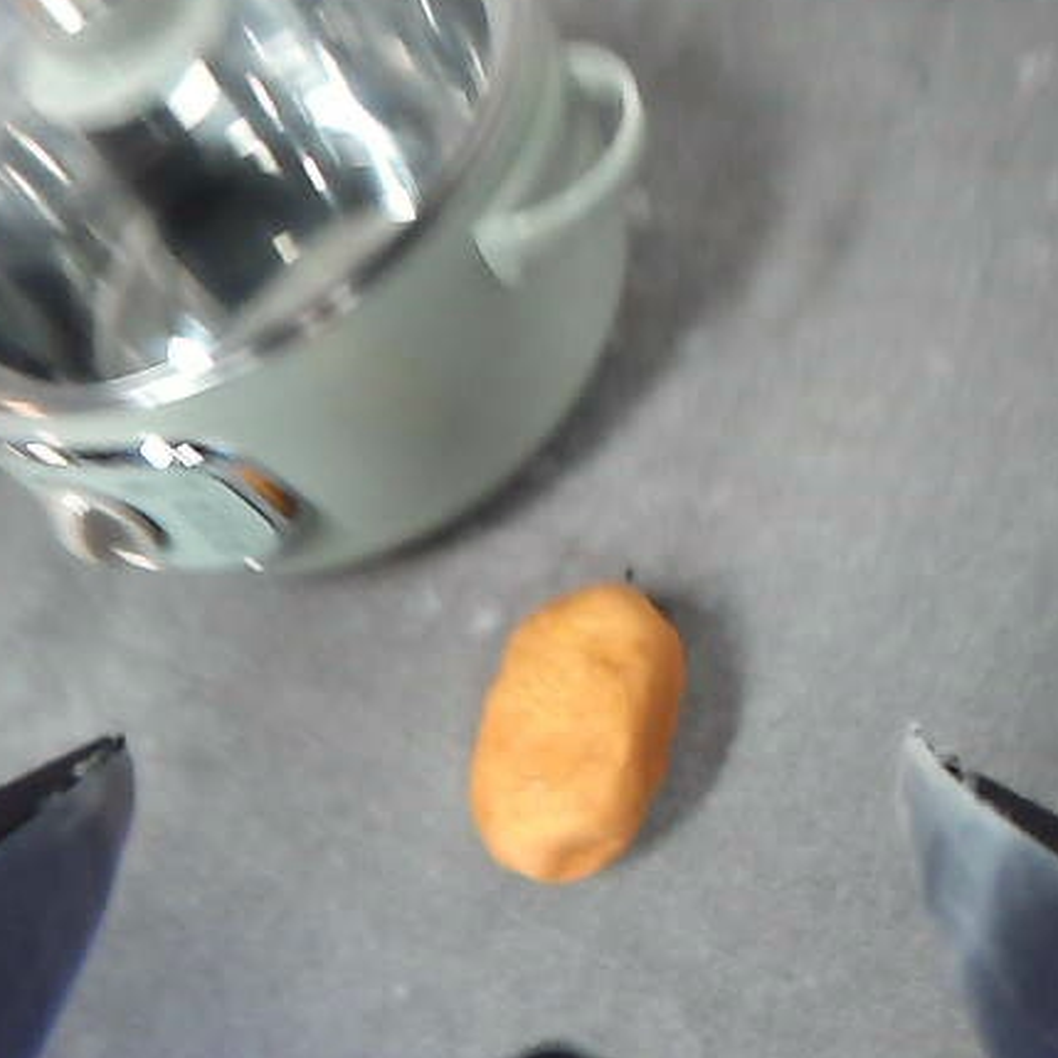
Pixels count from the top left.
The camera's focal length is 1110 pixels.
> I need the width of the potato at (x=580, y=733). Tell me briefly.
Looks like 58 millimetres.
> How far from the camera would you say the potato at (x=580, y=733) is? Tell me briefly.
315 millimetres from the camera.
> Guess the length of the potato at (x=580, y=733). Answer in a sentence.
It's about 91 millimetres long.
